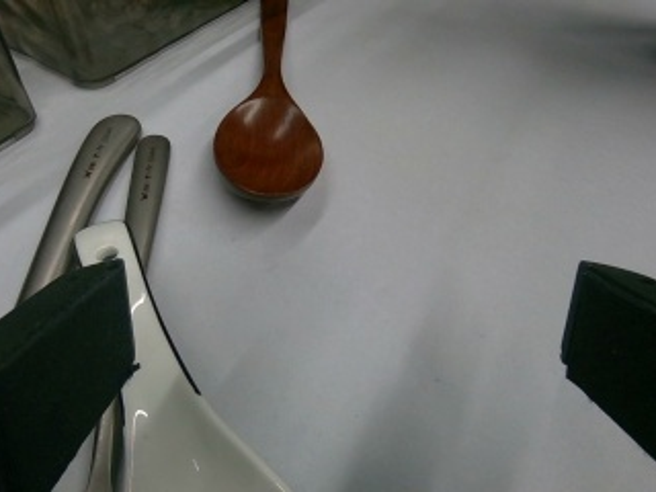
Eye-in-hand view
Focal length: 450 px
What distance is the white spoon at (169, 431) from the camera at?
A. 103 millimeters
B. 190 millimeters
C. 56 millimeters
A
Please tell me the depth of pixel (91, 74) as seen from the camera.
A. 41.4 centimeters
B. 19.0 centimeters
B
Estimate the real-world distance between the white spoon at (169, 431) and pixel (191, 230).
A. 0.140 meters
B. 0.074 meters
B
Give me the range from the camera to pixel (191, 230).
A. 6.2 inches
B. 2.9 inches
A
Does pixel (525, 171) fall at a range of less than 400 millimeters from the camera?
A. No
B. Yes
B
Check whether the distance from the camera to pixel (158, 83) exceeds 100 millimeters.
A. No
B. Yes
B
